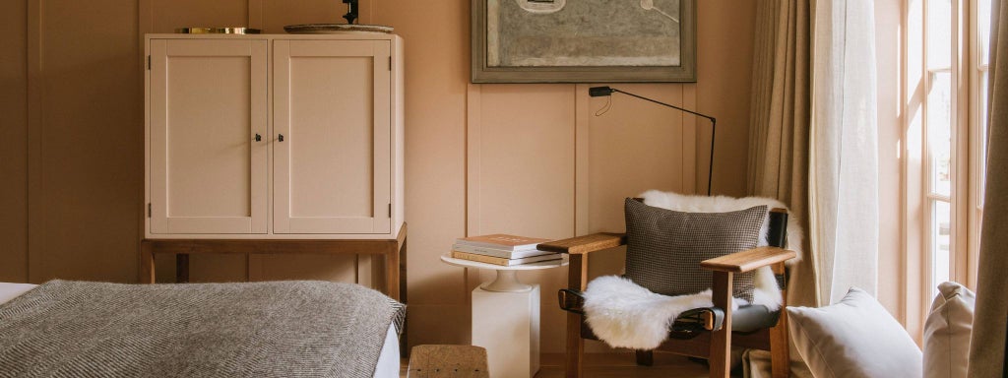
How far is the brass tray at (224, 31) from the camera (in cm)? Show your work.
Opposite edges: (175, 30), (261, 31)
True span ≈ 32.5 cm
Span in pixels = √((261 - 175)² + (31 - 30)²) = 86 px
Focal length ≈ 820 px
Distance from the camera = focal length × true span / span in pixels = 820 × 32.5 / 86 = 309.9 cm
